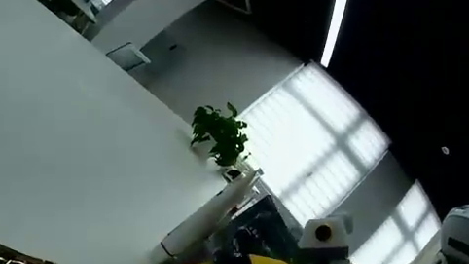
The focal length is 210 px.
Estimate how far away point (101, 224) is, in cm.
20.4
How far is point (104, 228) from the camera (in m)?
0.204
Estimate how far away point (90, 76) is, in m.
0.469
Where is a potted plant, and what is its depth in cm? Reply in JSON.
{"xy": [217, 132], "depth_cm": 107.8}
